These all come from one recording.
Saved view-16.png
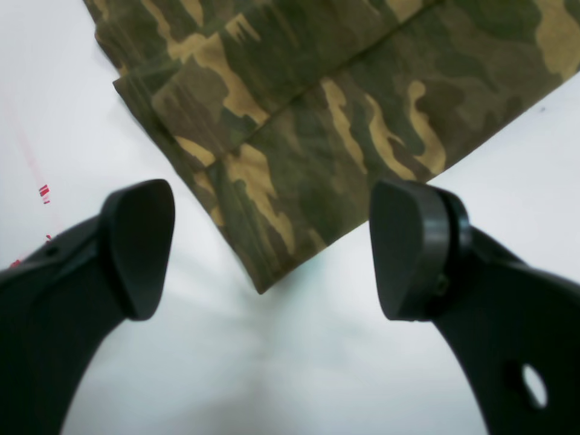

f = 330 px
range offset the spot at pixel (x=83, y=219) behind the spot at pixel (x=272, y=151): 49 mm.
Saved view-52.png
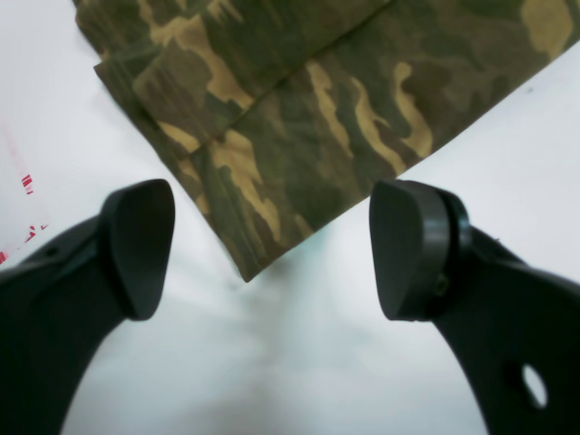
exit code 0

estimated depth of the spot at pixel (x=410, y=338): 150 mm.
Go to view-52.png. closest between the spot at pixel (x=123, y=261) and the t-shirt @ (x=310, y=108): The spot at pixel (x=123, y=261).
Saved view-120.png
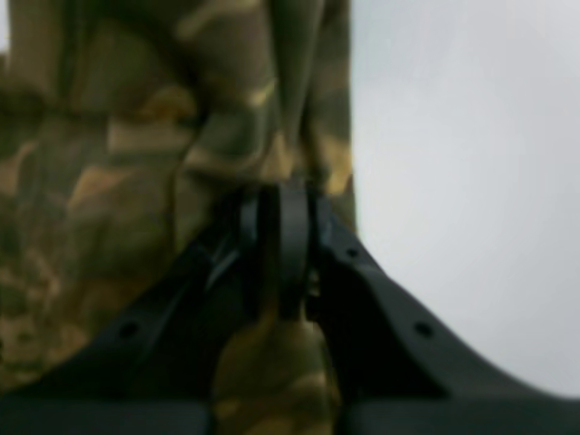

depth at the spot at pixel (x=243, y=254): 91 mm.
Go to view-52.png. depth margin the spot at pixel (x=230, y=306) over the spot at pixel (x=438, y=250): 109 mm.
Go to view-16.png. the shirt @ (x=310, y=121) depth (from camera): 175 mm.
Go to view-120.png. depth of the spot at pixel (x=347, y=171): 133 mm.
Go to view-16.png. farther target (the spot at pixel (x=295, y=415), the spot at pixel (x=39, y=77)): The spot at pixel (x=39, y=77).
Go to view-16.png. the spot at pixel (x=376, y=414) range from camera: 158 mm.
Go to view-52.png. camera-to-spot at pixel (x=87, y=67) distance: 220 mm.
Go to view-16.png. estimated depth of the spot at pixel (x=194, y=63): 173 mm.
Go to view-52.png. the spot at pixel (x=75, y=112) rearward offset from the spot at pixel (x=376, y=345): 69 mm.
